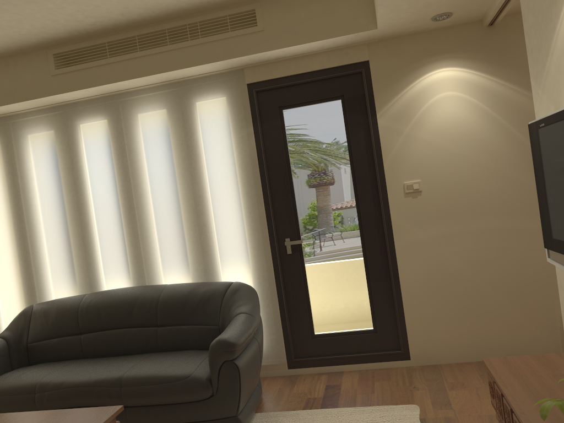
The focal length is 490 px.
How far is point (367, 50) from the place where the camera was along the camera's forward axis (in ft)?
12.6

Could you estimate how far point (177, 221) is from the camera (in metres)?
4.22

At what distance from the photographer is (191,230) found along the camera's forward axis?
419cm

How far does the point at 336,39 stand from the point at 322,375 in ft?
8.71

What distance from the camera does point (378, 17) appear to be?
3326 millimetres

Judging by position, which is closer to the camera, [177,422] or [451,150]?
[177,422]

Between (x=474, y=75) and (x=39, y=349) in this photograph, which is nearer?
(x=474, y=75)

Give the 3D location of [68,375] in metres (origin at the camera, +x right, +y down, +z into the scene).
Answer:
(-1.50, 1.15, 3.43)

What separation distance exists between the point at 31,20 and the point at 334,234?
9.12 ft

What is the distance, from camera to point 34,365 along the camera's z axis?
12.7ft

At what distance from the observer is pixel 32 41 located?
388cm

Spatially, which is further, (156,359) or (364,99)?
(364,99)

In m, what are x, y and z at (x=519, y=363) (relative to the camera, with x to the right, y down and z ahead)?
(1.18, 0.75, 2.42)

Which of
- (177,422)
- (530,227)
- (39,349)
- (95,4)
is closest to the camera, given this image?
(177,422)

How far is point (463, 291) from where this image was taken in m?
3.82

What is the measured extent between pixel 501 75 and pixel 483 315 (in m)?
1.84

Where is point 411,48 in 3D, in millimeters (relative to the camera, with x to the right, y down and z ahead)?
(1007, -1269, 3807)

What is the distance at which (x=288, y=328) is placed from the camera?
161 inches

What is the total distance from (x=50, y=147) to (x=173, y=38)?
4.93 ft

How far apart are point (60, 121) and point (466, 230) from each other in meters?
3.59

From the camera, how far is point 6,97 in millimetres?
4153

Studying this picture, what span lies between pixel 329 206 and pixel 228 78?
1.35 meters

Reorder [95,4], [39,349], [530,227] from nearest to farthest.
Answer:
[95,4] → [530,227] → [39,349]
